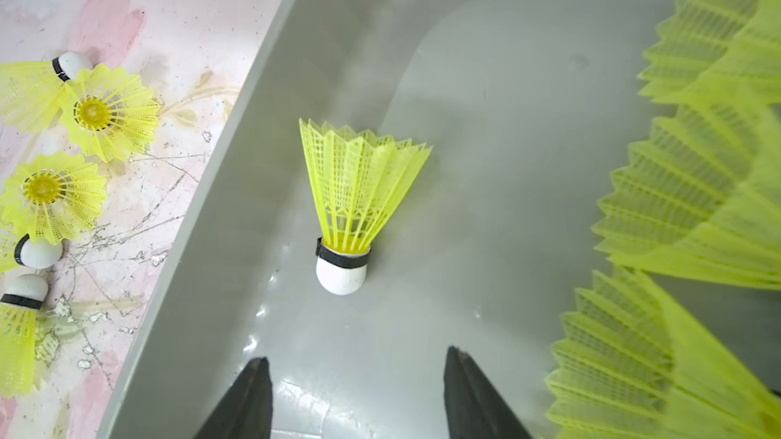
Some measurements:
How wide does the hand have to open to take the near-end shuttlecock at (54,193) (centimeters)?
roughly 8.3 centimeters

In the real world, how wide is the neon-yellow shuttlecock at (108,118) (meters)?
roughly 0.072 meters

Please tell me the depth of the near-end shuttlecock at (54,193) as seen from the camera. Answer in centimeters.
roughly 31.1 centimeters

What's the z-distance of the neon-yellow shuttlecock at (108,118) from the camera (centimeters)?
roughly 28.6 centimeters

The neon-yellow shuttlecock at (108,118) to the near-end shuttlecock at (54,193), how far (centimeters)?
roughly 8.8 centimeters

